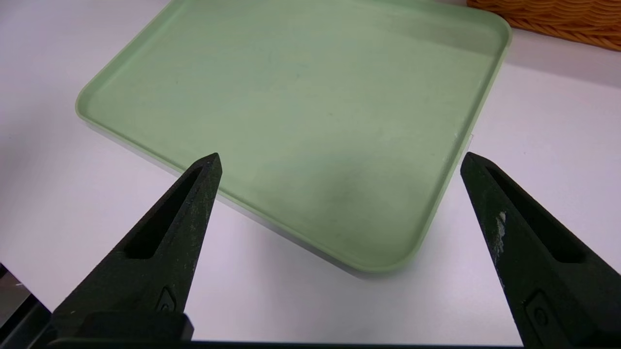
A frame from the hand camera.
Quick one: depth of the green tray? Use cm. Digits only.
27.5
